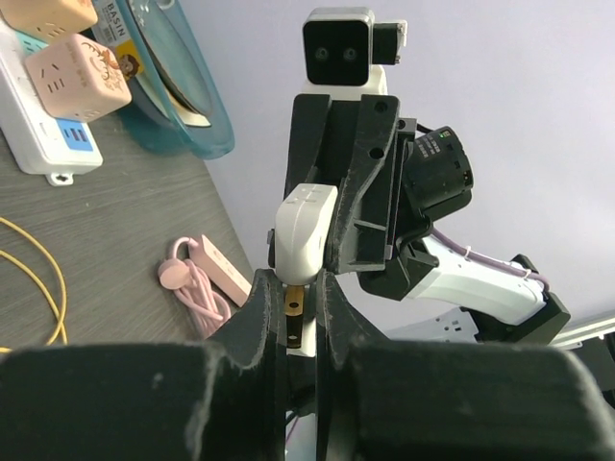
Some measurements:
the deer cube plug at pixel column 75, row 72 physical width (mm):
77
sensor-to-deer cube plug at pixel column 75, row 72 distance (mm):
325
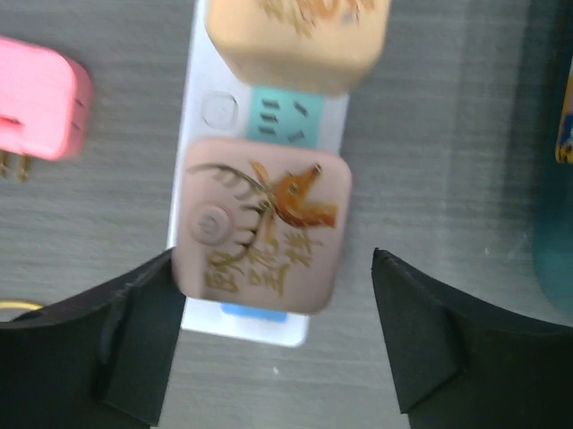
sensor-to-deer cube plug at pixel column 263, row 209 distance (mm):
113
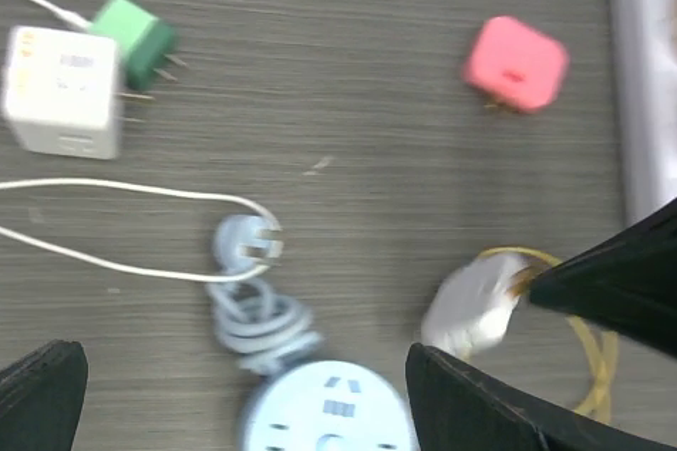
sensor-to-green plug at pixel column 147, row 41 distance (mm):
345
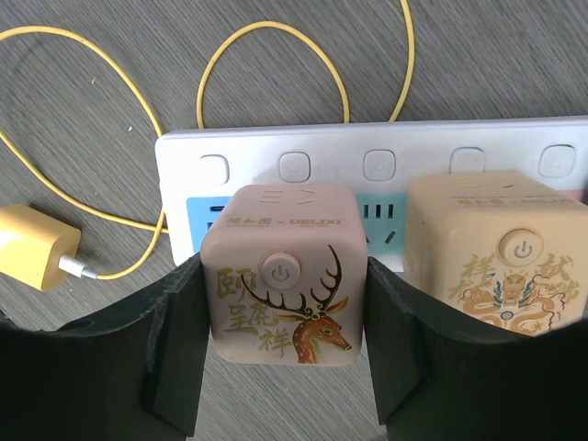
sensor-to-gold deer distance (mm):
127
